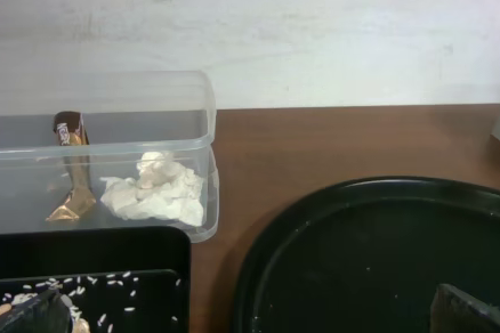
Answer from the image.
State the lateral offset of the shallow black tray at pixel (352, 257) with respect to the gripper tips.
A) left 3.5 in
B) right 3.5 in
B
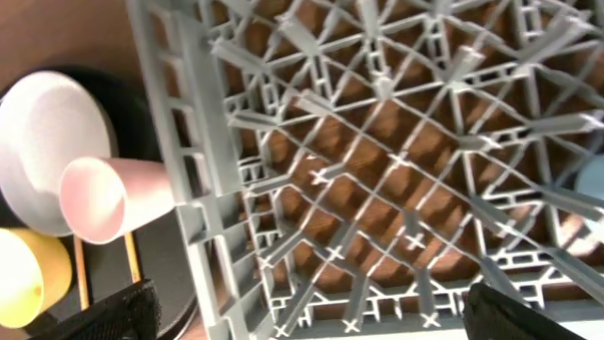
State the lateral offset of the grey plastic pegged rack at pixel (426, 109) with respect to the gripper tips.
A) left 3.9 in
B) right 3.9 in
B
